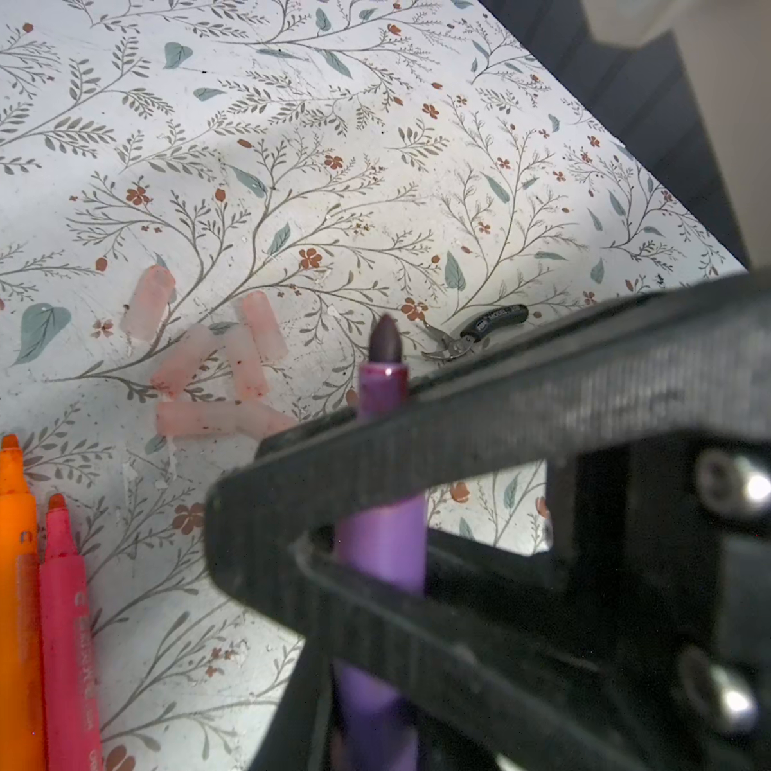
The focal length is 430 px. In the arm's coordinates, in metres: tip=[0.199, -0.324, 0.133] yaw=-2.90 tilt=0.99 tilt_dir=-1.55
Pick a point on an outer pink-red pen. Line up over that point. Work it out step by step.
Outer pink-red pen: pixel (72, 718)
Going straight down, the gripper lands at: (288, 629)
Error right in the image ≈ -0.075 m
Error up in the image ≈ -0.025 m
Image right, in the arm's axes = (cos(yaw), sin(yaw)) = (cos(-2.90), sin(-2.90)) = (-0.971, -0.239)
Image up, in the arm's axes = (-sin(yaw), cos(yaw)) = (0.239, -0.971)
Move = error right × image right + error up × image up = -0.075 × (-0.971, -0.239) + (-0.025) × (0.239, -0.971) = (0.067, 0.042) m
New position = tip + move = (0.199, -0.324) + (0.067, 0.042) = (0.266, -0.282) m
Distance to move = √(0.067² + 0.042²) = 0.079 m
Lined up to begin with (within 0.02 m)? 0.079 ≥ 0.02, so no
